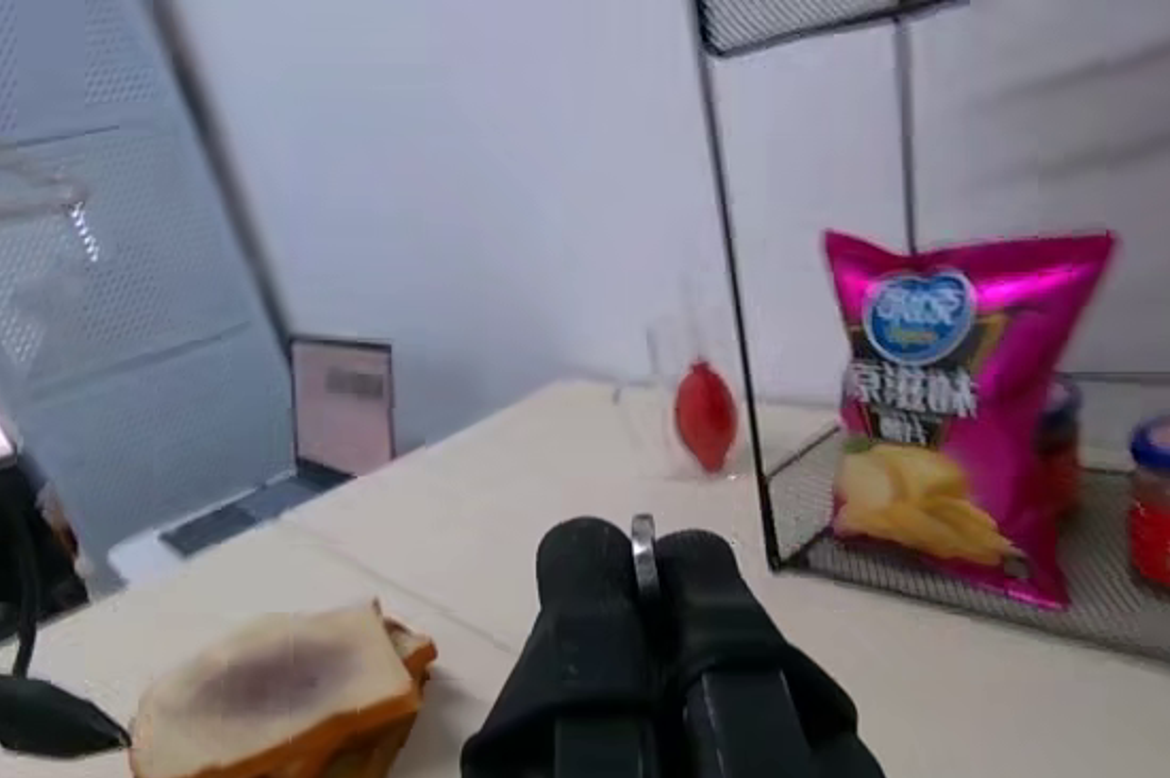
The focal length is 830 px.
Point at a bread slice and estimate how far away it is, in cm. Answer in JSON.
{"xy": [294, 689], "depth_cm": 41.9}
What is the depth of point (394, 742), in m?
0.44
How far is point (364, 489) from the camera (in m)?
0.84
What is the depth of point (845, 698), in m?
0.07
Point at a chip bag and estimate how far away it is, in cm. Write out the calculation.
Location: (960, 330)
Endpoints: (967, 578), (969, 247)
Size in pixels = √((969 - 967)² + (578 - 247)²) = 331 px
Physical size ≈ 17.5 cm
Distance = focal length × physical size / size in pixels = 830 × 17.5 / 331 = 43.9 cm
